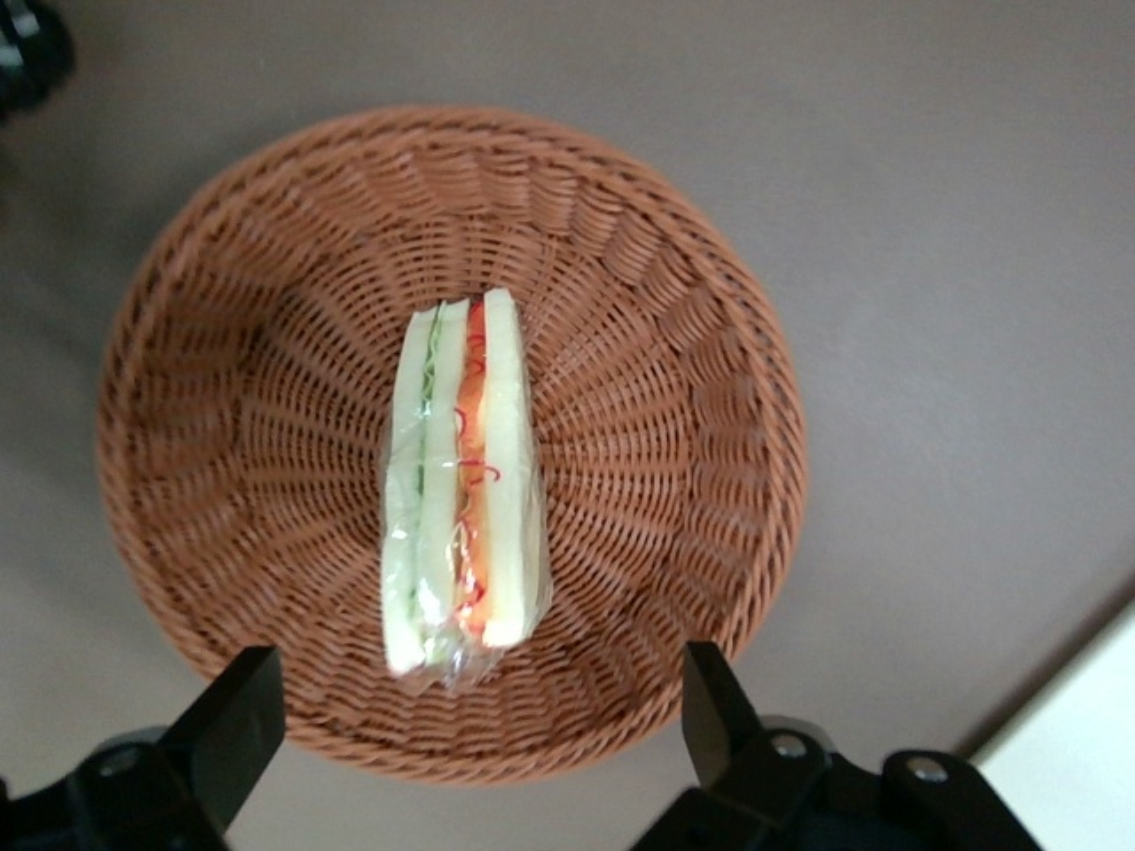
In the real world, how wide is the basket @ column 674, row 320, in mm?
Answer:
roughly 293 millimetres
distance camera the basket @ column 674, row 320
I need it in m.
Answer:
roughly 0.301 metres
